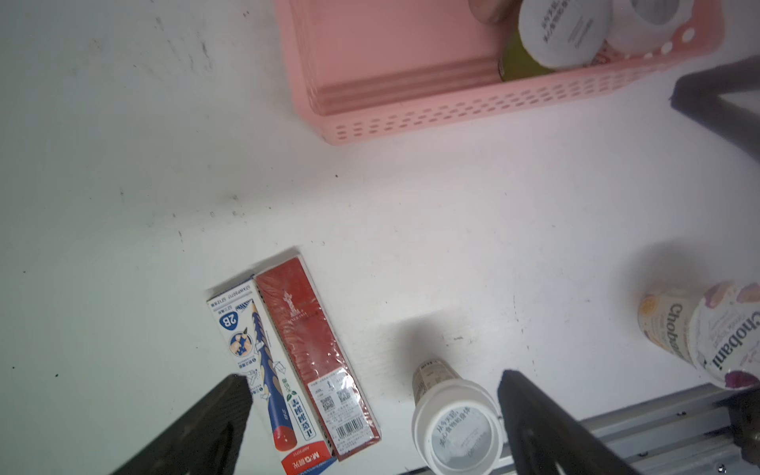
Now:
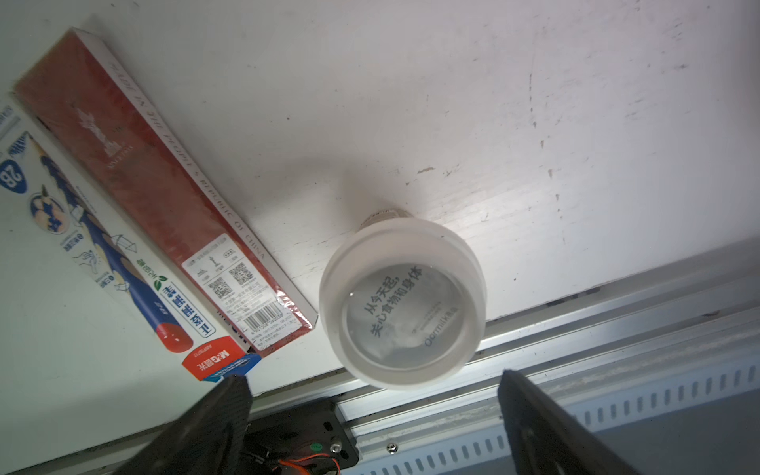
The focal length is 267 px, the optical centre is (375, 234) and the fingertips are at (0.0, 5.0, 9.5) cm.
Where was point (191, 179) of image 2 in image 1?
[332, 334]
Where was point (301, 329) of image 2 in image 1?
[372, 440]
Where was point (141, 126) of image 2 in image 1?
[315, 303]
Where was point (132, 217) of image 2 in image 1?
[290, 352]
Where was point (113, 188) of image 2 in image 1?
[286, 334]
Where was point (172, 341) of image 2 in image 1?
[282, 441]
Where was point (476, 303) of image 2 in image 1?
[498, 431]
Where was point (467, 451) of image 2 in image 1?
out of view
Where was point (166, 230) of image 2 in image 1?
[307, 361]
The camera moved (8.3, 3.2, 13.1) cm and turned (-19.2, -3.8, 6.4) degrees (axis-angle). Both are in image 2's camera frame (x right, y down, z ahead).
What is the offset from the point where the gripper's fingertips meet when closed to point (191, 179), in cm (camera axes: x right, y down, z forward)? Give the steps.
In image 1: (332, 334)
Lens distortion: small
Without the rotation = (332, 334) rotated by (19.2, 3.8, -6.4) degrees = (358, 243)
Parallax in x = 358 - 191 = 167 px
Pixels from centre = 358 - 375 = -17 px
Depth = (focal length * move right - pixels from centre * move ahead) / parallax = (267 * 8.3 - (-17) * 13.1) / 167 = (2216.1 - (-222.7)) / 167 = 2438.8 / 167 = 14.6 cm
Right of the camera: about -10.1 cm
Down from the camera: about -2.8 cm
From the fingertips = (right, down, depth) - fingertips = (-10.1, -2.8, 14.6) - (0.0, 5.0, 9.5) = (-10.1, -7.8, 5.1) cm
Between the fingers? no
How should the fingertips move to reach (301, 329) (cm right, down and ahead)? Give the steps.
In image 1: (372, 440)
Lens distortion: small
Without the rotation = (372, 440) rotated by (19.2, 3.8, -6.4) degrees = (404, 322)
Parallax in x = 404 - 301 = 103 px
Pixels from centre = 404 - 375 = 29 px
Depth = (focal length * move right - pixels from centre * move ahead) / parallax = (267 * 8.3 - 29 * 13.1) / 103 = (2216.1 - 379.9) / 103 = 1836.2 / 103 = 17.8 cm
Right of the camera: about -5.0 cm
Down from the camera: about 6.0 cm
From the fingertips = (right, down, depth) - fingertips = (-5.0, 6.0, 17.8) - (0.0, 5.0, 9.5) = (-5.0, 1.0, 8.3) cm
Between the fingers? no
